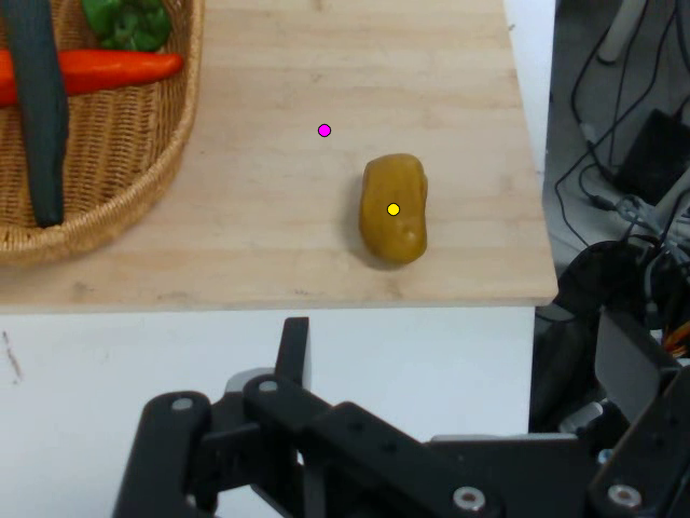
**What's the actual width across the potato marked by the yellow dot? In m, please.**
about 0.051 metres

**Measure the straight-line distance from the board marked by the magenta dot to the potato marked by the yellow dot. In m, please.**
about 0.130 metres

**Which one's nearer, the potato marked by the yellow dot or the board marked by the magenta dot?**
the potato

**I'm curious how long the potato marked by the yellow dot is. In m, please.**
about 0.090 metres

